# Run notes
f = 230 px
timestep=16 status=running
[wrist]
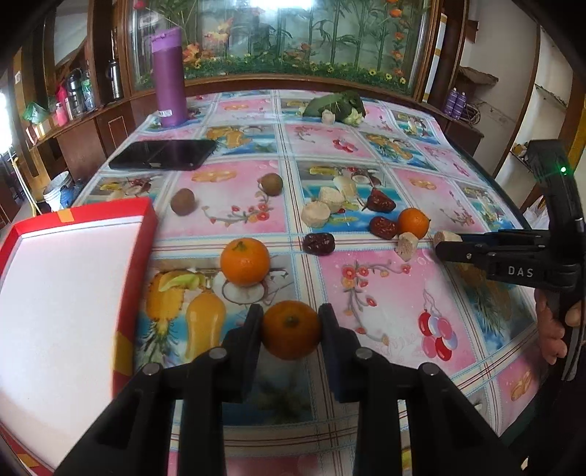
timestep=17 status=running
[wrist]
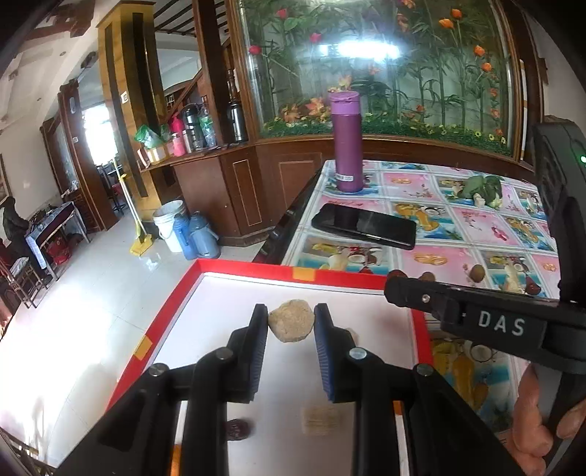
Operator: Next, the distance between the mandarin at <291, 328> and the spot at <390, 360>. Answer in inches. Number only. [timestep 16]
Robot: 3.4
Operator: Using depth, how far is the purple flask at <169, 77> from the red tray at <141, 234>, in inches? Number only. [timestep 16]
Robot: 14.3
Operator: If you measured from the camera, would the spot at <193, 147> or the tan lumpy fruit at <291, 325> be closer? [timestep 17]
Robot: tan lumpy fruit at <291, 325>
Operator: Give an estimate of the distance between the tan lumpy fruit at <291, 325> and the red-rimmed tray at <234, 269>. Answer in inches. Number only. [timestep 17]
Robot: 6.7
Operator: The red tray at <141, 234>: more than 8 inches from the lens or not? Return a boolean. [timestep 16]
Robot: false
